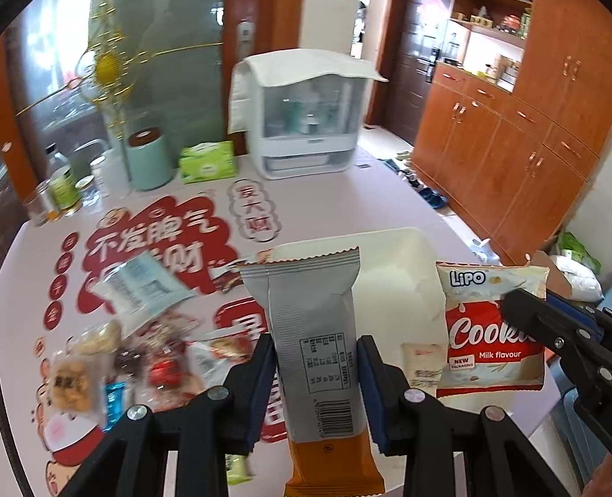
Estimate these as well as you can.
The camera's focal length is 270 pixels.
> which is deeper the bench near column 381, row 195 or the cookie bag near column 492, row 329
bench
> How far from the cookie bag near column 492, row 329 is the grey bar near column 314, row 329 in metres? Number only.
0.081
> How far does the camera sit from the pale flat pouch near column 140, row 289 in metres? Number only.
0.347
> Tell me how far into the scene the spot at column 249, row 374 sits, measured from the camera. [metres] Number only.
0.081
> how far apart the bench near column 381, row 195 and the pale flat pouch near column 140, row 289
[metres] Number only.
0.528
